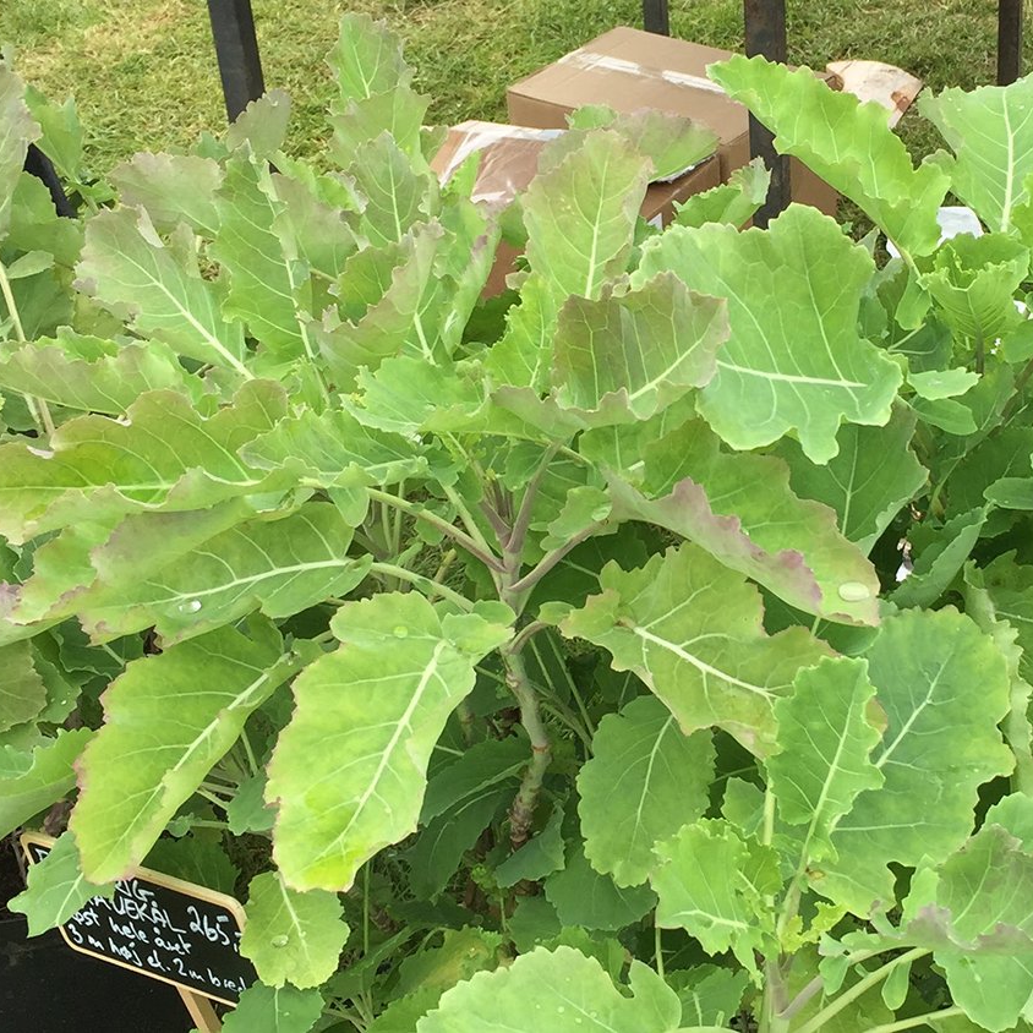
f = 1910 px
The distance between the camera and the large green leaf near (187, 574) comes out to 93.0 centimetres.
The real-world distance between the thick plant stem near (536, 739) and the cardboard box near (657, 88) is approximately 171.1 centimetres.
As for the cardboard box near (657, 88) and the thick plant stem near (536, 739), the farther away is the cardboard box.
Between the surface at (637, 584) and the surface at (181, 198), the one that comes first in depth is the surface at (637, 584).
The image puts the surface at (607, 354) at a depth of 89.0 centimetres.
